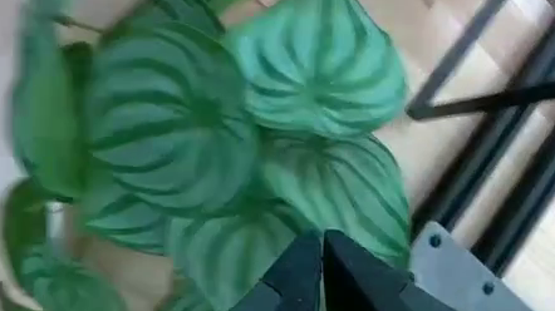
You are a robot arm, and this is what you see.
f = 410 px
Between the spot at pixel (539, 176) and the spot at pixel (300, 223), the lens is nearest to the spot at pixel (300, 223).
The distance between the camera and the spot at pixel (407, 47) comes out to 28.4 centimetres.
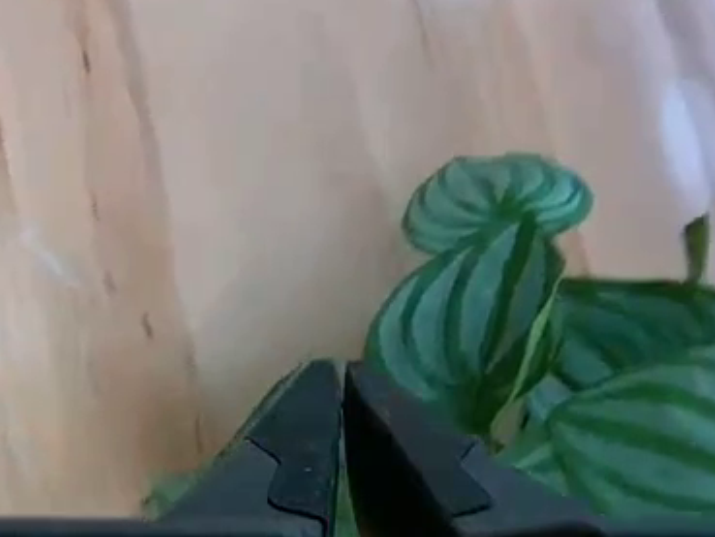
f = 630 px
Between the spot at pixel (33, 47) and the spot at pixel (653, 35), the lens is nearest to the spot at pixel (33, 47).
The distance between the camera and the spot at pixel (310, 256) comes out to 24.5 centimetres.
